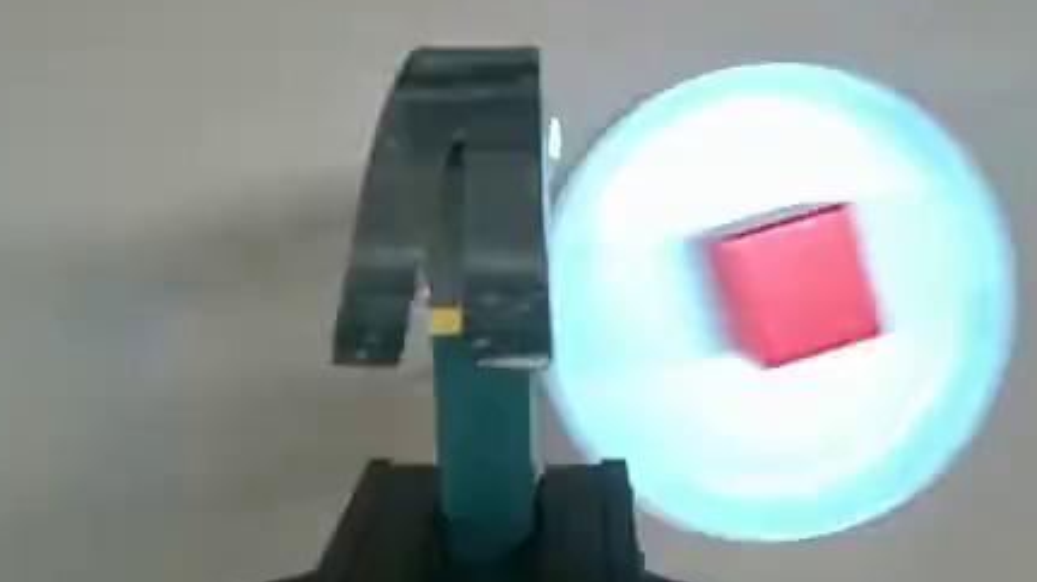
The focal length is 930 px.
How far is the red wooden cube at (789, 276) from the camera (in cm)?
32.3
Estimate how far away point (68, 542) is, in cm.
35.6
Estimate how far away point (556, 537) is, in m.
0.119
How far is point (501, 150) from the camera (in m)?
0.123
